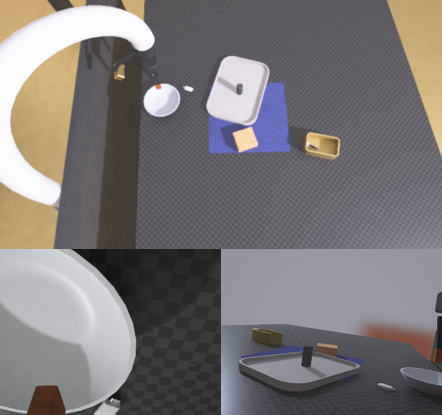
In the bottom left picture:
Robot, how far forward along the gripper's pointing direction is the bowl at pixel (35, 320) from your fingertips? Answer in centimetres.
roughly 6.1 cm
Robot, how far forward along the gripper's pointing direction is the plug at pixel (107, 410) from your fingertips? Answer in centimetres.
roughly 5.5 cm
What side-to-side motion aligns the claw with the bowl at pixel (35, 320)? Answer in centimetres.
7.1 cm to the left
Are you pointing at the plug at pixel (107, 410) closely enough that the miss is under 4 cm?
no
